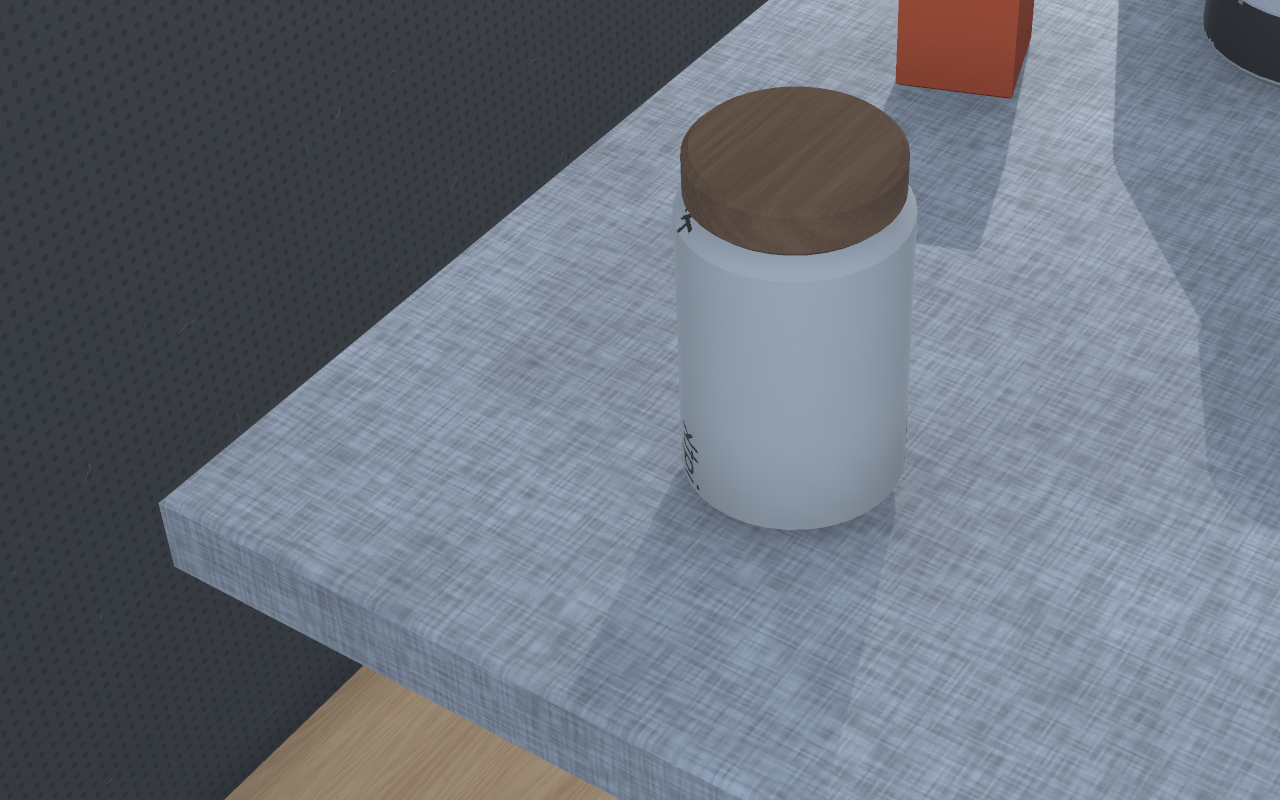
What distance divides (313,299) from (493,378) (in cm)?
61.6

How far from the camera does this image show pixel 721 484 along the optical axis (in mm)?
616

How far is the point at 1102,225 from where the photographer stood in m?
0.728

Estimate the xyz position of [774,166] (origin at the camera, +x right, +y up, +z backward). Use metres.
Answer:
(0.034, 0.059, -0.565)

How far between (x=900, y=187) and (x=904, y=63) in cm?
23.7

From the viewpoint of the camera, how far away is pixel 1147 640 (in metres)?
0.588

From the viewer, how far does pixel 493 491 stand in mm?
643

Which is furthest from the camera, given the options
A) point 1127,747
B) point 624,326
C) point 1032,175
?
point 1032,175

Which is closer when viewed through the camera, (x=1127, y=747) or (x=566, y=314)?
(x=1127, y=747)

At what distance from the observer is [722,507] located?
62.2cm

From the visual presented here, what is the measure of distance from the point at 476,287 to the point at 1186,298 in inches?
8.87

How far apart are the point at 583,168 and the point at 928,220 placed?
12.1 cm

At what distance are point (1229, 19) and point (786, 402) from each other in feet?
0.962

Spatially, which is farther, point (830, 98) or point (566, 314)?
point (566, 314)

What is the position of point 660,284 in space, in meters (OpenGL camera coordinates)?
(0.007, 0.037, -0.714)

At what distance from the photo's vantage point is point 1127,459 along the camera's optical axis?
2.105 ft

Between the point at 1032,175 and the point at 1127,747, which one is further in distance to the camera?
the point at 1032,175

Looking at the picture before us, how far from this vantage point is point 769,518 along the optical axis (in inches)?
24.22

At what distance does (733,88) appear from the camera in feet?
2.625

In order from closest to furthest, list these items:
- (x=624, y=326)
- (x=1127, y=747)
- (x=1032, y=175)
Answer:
(x=1127, y=747), (x=624, y=326), (x=1032, y=175)

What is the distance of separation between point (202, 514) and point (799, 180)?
0.205 m

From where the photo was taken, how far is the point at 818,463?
60.1 cm

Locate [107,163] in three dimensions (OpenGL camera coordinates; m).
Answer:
(-0.264, 0.117, -1.099)
